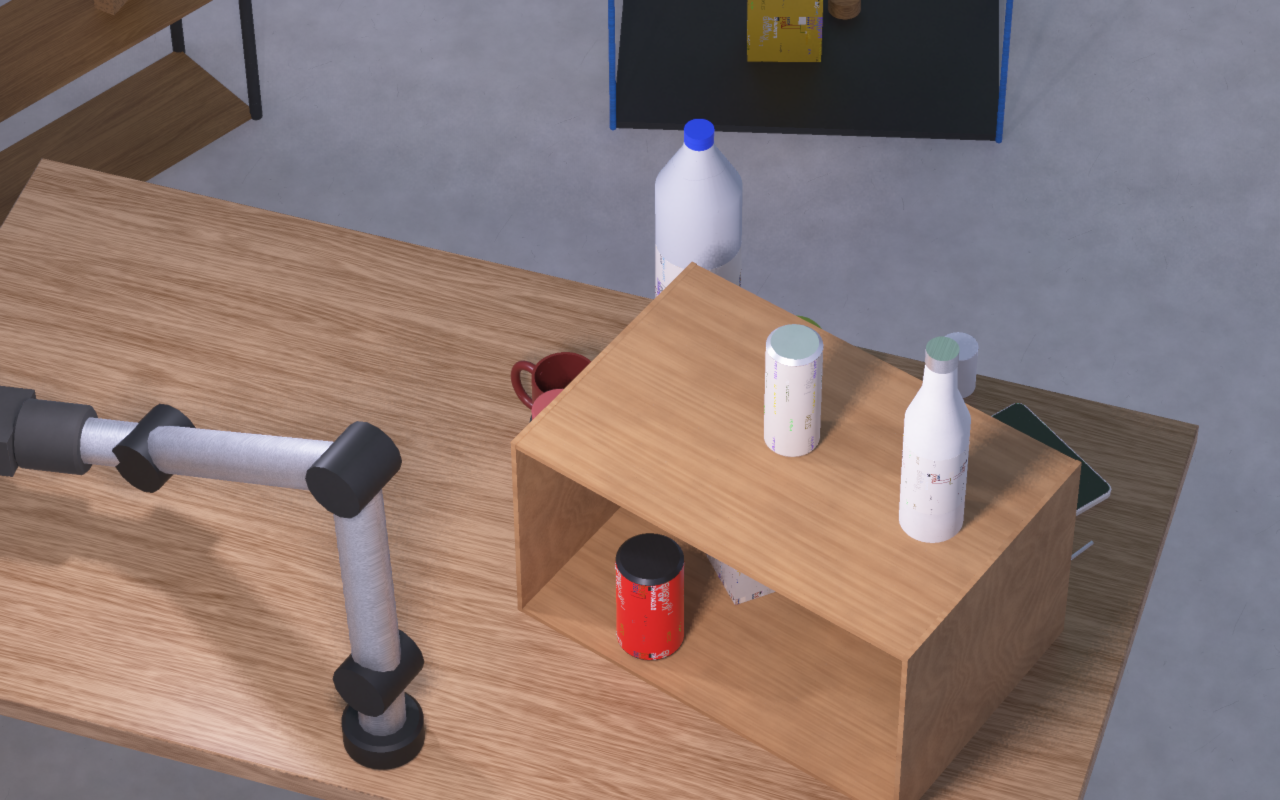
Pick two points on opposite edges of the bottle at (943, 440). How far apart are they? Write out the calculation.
Physical span ≈ 5.8 cm
Opposite edges: (904, 437), (968, 442)
Apparent span = √((968 − 904)² + (442 − 437)²) = 64 px
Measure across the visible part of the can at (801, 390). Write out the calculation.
Physical span ≈ 5.2 cm
Opposite edges: (765, 389), (821, 391)
Apparent span = √((821 − 765)² + (391 − 389)²) = 56 px
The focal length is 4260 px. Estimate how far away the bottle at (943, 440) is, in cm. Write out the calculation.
Depth = focal length × physical span ÷ apparent span = 4260 × 5.8 ÷ 64 = 386.1 cm
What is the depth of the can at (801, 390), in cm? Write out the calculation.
Depth = focal length × physical span ÷ apparent span = 4260 × 5.2 ÷ 56 = 395.6 cm
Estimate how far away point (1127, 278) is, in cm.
554.0
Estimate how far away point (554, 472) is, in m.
4.123
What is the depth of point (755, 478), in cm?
399.4
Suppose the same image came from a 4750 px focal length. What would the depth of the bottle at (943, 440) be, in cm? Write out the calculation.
Depth = focal length × physical span ÷ apparent span = 4750 × 5.8 ÷ 64 = 430.5 cm
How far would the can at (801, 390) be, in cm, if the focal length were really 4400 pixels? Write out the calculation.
Depth = focal length × physical span ÷ apparent span = 4400 × 5.2 ÷ 56 = 408.6 cm
